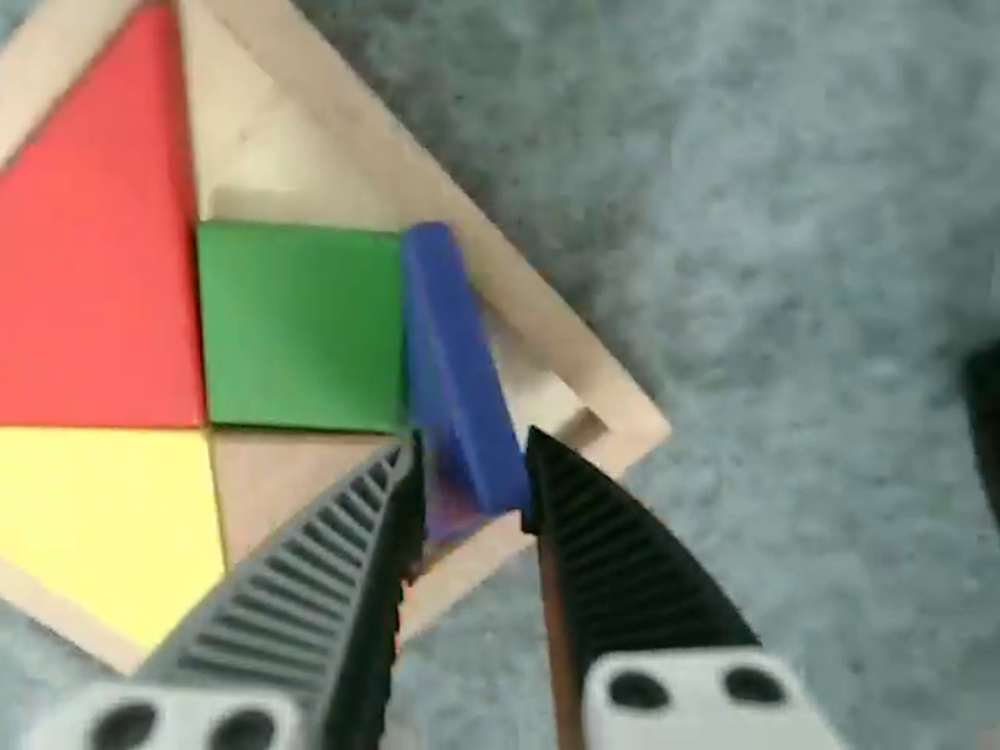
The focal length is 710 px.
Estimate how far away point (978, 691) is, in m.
0.172
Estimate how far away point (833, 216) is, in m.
0.123
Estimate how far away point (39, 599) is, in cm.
15.3
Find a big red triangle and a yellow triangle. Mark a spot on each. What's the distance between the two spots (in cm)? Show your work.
Big red triangle: at (94, 235), depth ≈ 11.8 cm
Yellow triangle: at (94, 517), depth ≈ 14.1 cm
Gap across the image ≈ 5.3 cm
Depth gap = 14.1 - 11.8 = 2.3 cm
Straight-line distance = √(gap across the image² + depth gap²) = √(5.3² + 2.3²) = 5.8 cm
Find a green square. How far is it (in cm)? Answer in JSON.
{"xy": [299, 327], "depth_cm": 12.4}
